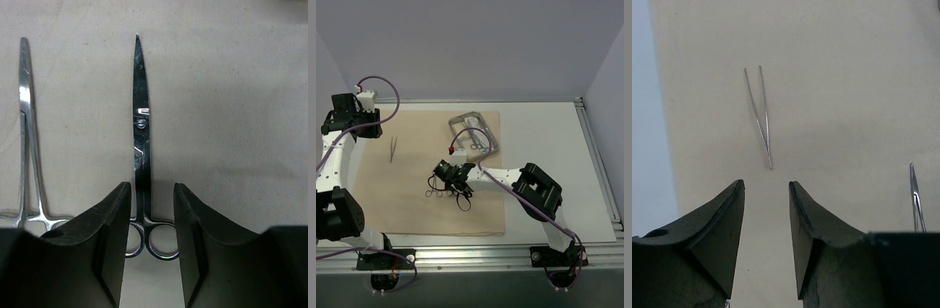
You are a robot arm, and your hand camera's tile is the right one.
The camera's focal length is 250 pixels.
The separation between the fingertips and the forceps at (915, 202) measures 28.6 cm.
